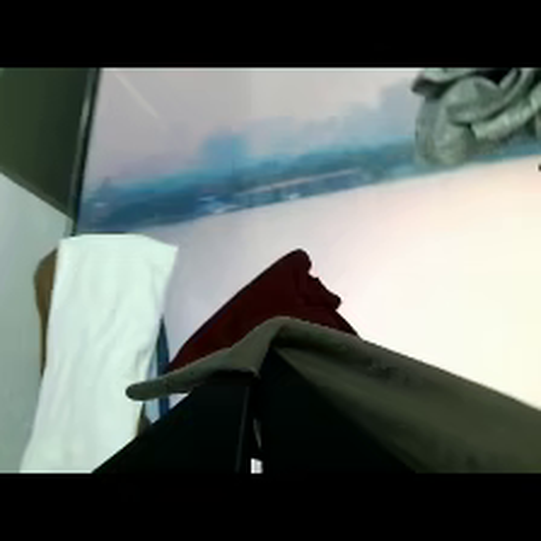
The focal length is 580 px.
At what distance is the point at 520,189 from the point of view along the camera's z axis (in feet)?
2.050

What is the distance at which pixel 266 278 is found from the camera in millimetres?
702

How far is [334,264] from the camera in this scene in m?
0.679

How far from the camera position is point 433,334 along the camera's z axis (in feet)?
1.985

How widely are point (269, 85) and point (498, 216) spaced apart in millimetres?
369

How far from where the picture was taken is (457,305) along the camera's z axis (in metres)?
0.605

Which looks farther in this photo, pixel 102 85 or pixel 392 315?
pixel 102 85

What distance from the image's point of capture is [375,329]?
0.632m

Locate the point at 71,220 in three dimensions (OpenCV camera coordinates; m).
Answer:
(-0.275, -0.090, 0.883)

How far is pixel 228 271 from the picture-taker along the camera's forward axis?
28.94 inches

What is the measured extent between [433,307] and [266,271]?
20.1 centimetres

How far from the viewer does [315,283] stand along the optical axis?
0.675m

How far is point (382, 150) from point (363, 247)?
0.423 feet

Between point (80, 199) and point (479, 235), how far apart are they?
1.891 feet

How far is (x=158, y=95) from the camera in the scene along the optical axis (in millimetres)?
896

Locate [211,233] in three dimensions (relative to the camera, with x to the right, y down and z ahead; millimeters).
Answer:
(-54, -62, 767)

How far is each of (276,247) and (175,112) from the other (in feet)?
0.978

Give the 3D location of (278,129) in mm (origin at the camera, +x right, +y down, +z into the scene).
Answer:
(36, -203, 782)

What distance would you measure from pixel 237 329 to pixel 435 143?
0.322 m

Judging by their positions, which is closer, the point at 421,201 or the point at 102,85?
the point at 421,201
